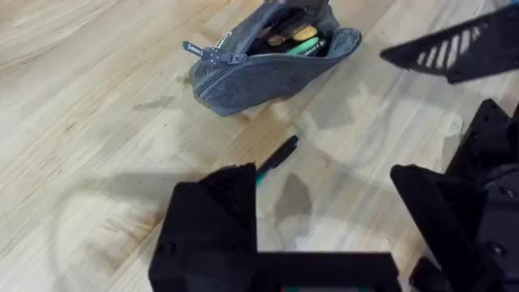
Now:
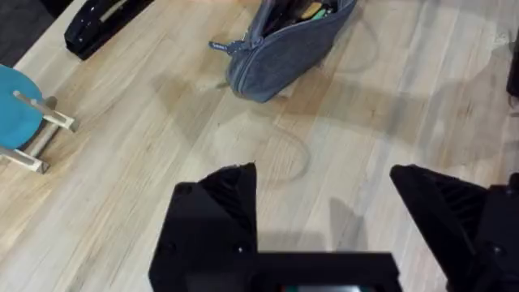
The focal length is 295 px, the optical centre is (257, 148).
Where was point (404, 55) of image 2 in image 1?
[373, 113]
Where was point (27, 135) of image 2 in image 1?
out of view
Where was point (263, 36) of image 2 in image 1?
[248, 54]
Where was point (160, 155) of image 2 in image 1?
[82, 140]
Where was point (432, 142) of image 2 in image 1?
[369, 208]
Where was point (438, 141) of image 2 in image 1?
[374, 209]
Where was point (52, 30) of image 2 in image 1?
out of view
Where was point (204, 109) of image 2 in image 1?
[154, 101]
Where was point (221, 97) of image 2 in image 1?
[178, 94]
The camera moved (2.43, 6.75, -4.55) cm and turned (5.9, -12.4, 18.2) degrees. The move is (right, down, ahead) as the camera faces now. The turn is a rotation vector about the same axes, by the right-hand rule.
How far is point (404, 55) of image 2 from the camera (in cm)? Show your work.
In image 1: (373, 113)
Lens distortion: small
With the camera's turn undone = (373, 113) rotated by (-5.9, 12.4, -18.2) degrees = (437, 92)
Disparity in y = 92 - 55 = 37 px
Pixels from centre = 92 - 148 = -56 px
Depth = (focal length * move down - pixels from centre * move ahead) / disparity = (295 * 6.75 - (-56) * (-4.55)) / 37 = (1991.25 - 254.8) / 37 = 1736.45 / 37 = 46.9 cm
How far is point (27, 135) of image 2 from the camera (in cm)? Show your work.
In image 1: out of view, so can't triangulate
Depth: about 39.9 cm
